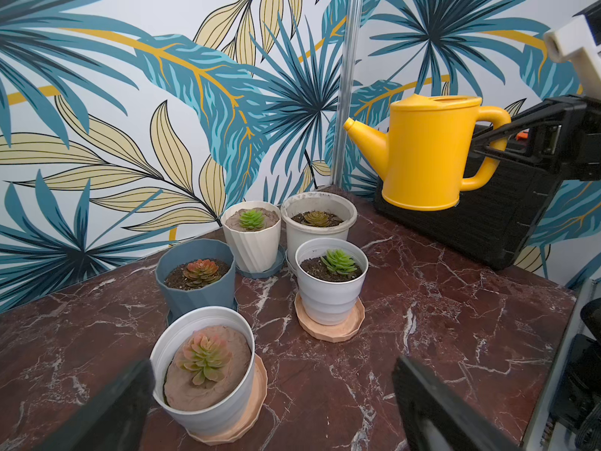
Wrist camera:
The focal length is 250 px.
The yellow watering can near (428, 155), relative to the gripper: left side or right side? Reply in plain English. Easy: right.
Give the distance from the end effector fingertips to the pink-green succulent near (203, 357). Reply in plain English. Close to 25.5 centimeters.
How far in front of the tool tip does the yellow watering can near (428, 155) sit along the gripper's pointing direction, ignoring sideways offset? Reply in plain English. Around 23.7 centimeters to go.
